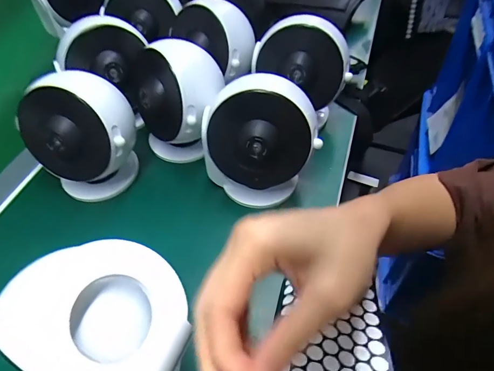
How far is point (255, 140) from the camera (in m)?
0.316
